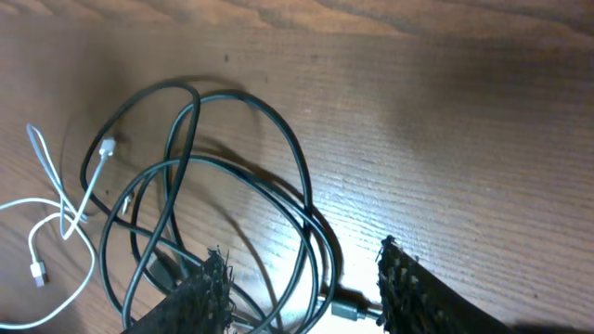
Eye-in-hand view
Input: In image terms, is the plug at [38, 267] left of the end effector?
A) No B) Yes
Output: B
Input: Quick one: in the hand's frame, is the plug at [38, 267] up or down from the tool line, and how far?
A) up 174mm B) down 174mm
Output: B
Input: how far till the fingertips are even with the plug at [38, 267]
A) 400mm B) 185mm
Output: B
